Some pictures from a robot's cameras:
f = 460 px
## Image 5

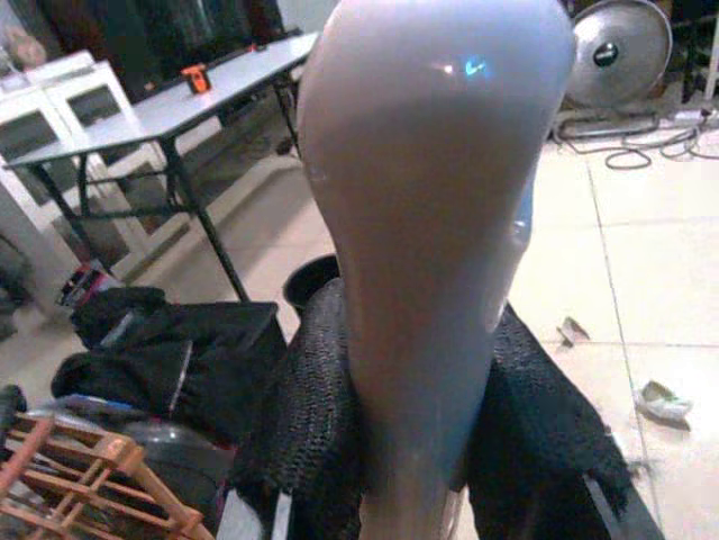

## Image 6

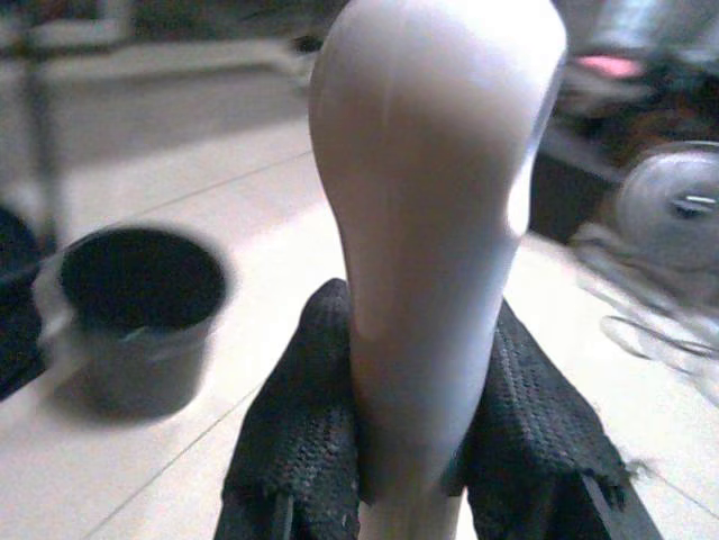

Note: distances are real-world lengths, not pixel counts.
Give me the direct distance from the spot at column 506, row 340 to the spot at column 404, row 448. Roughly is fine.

My estimate is 2 cm.

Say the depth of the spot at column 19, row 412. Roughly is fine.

It's roughly 67 cm from the lens.

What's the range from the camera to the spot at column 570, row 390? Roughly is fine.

Roughly 7 cm.

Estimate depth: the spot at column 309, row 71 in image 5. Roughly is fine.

Somewhere near 7 cm.

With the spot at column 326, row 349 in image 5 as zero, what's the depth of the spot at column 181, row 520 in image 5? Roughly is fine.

The gap is 48 cm.

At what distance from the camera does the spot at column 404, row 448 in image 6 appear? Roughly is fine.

The camera is 6 cm from the spot at column 404, row 448 in image 6.

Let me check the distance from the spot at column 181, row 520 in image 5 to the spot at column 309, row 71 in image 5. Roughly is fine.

That's roughly 61 cm.

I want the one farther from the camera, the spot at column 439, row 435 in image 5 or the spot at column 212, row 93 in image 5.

the spot at column 212, row 93 in image 5

